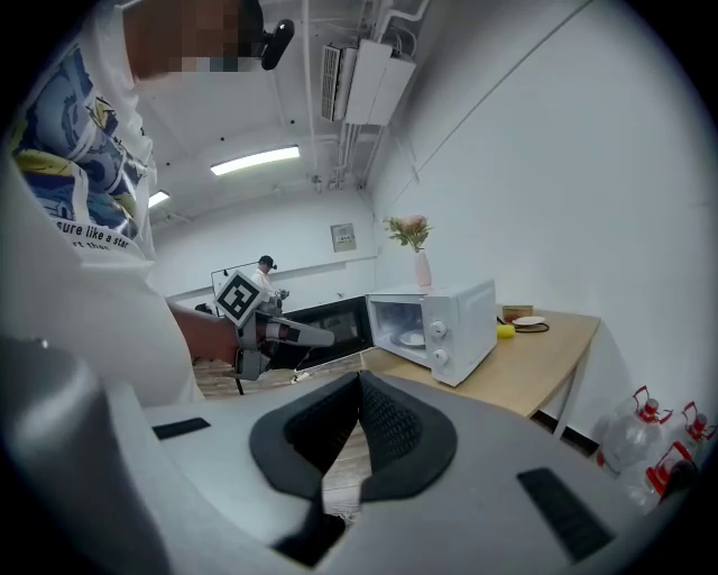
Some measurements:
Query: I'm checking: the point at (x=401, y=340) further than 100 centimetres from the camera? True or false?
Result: False.
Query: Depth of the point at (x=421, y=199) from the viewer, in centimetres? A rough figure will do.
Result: 174 centimetres.
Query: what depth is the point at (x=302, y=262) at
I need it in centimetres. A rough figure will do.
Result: Somewhere near 322 centimetres.
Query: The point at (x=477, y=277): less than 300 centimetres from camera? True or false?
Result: True.
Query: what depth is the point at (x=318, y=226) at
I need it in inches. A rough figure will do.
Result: 129 inches, roughly.
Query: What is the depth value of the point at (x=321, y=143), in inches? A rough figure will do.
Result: Roughly 85 inches.
